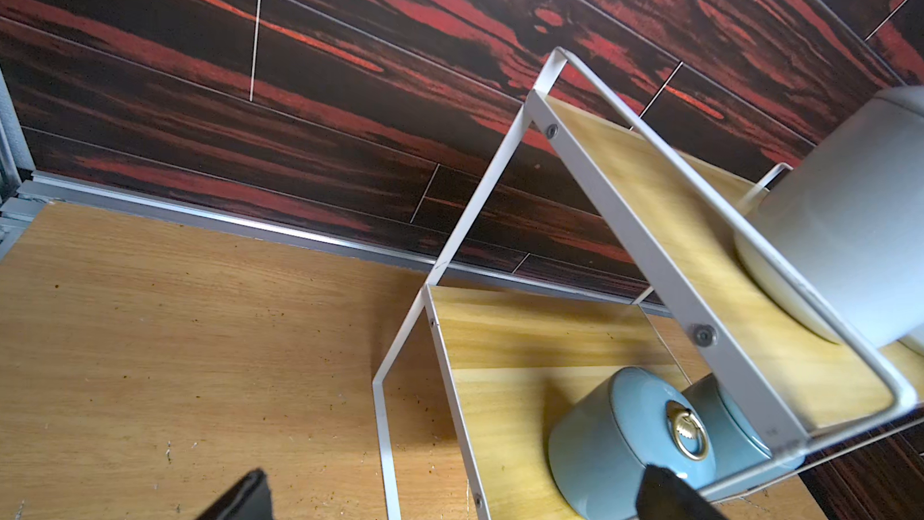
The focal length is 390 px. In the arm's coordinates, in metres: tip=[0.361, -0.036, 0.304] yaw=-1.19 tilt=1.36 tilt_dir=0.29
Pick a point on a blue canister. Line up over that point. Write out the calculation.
Blue canister: pixel (634, 425)
Where the gripper would land: below the image
Error right in the image ≈ 0.139 m
Error up in the image ≈ 0.076 m
Image right, in the arm's axes = (cos(yaw), sin(yaw)) = (cos(-1.19), sin(-1.19)) = (0.372, -0.928)
Image up, in the arm's axes = (-sin(yaw), cos(yaw)) = (0.928, 0.372)
Move = error right * image right + error up * image up = 0.139 * (0.372, -0.928) + 0.076 * (0.928, 0.372) = (0.122, -0.101) m
Target = tip + move = (0.361, -0.036) + (0.122, -0.101) = (0.483, -0.137) m
Length of the move = sqrt(0.122^2 + (-0.101)^2) = 0.158 m
Lined up before the move (within 0.02 m)? 0.158 >= 0.02, so no
